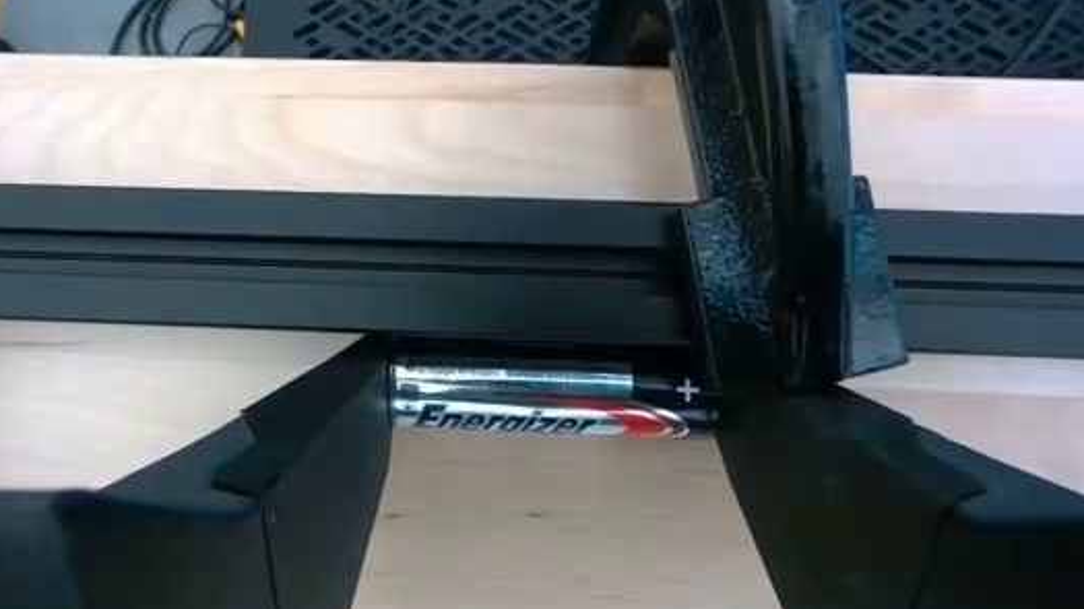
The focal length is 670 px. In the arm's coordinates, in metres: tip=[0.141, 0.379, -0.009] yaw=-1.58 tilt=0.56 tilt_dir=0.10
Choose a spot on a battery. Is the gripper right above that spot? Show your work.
Battery: pixel (544, 401)
Where the gripper would land: (559, 372)
Error right in the picture: about -0.002 m
Error up in the picture: about -0.004 m
Picture right, in the arm's axes = (cos(yaw), sin(yaw)) = (cos(-1.58), sin(-1.58)) = (-0.009, -1.000)
Picture up, in the arm's axes = (-sin(yaw), cos(yaw)) = (1.000, -0.009)
Move = error right * picture right + error up * picture up = -0.002 * (-0.009, -1.000) + (-0.004) * (1.000, -0.009) = (-0.004, 0.002) m
Goal = tip + move = (0.141, 0.379) + (-0.004, 0.002) = (0.137, 0.381) m
Length of the move = sqrt((-0.004)^2 + 0.002^2) = 0.004 m
Lined up (within 0.02 m)? 0.004 < 0.02, so yes
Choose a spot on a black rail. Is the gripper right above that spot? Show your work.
Black rail: pixel (246, 261)
Where the gripper would land: (559, 372)
Error right in the picture: about -0.038 m
Error up in the picture: about 0.013 m
Picture right, in the arm's axes = (cos(yaw), sin(yaw)) = (cos(-1.58), sin(-1.58)) = (-0.009, -1.000)
Picture up, in the arm's axes = (-sin(yaw), cos(yaw)) = (1.000, -0.009)
Move = error right * picture right + error up * picture up = -0.038 * (-0.009, -1.000) + 0.013 * (1.000, -0.009) = (0.013, 0.038) m
Goal = tip + move = (0.141, 0.379) + (0.013, 0.038) = (0.154, 0.417) m
Length of the move = sqrt(0.013^2 + 0.038^2) = 0.040 m
Lined up (within 0.02 m)? 0.040 >= 0.02, so no
